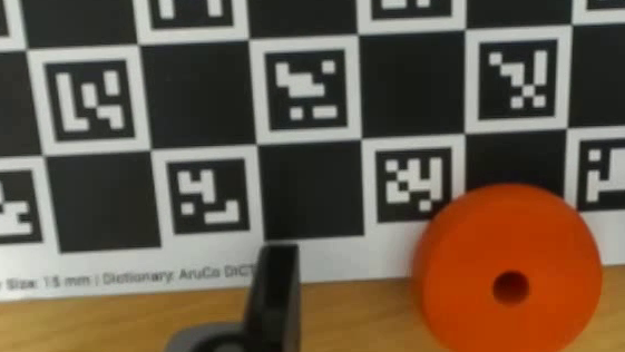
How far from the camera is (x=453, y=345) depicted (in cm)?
15.9

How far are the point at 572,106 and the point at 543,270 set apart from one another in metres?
0.032

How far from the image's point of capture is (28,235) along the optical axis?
162 mm

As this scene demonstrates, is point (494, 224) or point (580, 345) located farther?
point (580, 345)

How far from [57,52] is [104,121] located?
15 mm

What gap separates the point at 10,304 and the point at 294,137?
7.0cm

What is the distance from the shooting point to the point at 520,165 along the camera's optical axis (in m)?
0.158

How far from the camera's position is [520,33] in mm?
150

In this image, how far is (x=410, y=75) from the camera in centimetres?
15.2

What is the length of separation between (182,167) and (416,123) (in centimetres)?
4.6

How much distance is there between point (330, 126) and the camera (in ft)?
0.510

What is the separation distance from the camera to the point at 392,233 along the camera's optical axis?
163 mm

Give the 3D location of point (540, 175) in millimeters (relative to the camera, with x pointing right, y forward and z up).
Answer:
(45, 159, 0)

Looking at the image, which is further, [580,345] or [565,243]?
[580,345]

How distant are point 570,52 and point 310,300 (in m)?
0.073

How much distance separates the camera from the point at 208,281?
16.5 cm

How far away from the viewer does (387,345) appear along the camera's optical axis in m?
0.177

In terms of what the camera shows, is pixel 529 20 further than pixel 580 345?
No

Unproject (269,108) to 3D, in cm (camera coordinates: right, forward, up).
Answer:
(-0.8, 15.4, 1.3)

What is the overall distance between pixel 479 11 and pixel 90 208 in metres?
0.083

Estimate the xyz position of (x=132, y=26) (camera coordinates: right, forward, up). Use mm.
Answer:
(-32, 149, 27)
